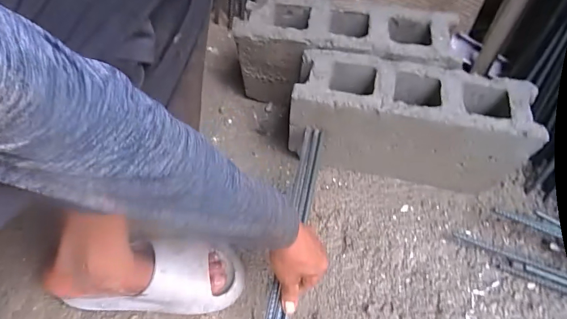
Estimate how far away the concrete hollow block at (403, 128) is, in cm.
67.5
